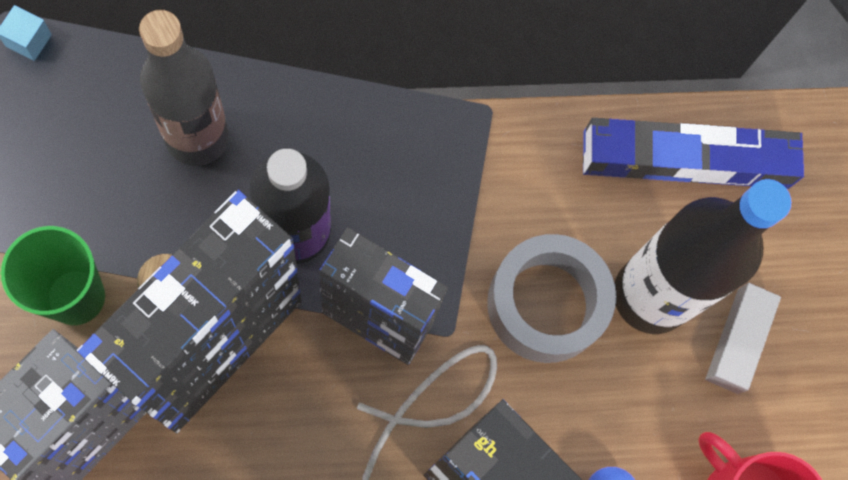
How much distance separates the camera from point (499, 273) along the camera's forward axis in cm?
101.4

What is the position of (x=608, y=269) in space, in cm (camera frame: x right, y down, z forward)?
(16.5, 2.6, 102.2)

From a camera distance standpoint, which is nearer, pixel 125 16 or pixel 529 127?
pixel 529 127

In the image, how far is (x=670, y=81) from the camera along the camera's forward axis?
195.6 centimetres

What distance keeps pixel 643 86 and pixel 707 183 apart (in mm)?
879

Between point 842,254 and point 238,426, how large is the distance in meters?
0.592

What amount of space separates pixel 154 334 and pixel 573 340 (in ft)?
1.250

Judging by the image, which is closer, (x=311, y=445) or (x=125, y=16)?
(x=311, y=445)

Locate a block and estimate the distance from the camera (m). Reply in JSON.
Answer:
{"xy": [24, 33], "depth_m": 1.056}

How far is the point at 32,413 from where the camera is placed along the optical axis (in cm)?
83.2

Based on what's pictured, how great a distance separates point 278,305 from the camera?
3.156 ft

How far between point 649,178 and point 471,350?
0.797ft

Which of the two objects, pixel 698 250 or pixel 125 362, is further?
pixel 698 250

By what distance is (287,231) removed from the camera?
0.942 meters

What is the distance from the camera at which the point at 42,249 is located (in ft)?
3.178

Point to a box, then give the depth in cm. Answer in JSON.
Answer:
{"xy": [379, 295], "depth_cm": 87.5}

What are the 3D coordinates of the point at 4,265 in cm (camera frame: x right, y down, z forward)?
(-34.1, 2.1, 92.7)

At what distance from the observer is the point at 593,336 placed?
1005 millimetres

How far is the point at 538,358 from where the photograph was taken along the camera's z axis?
1028 millimetres
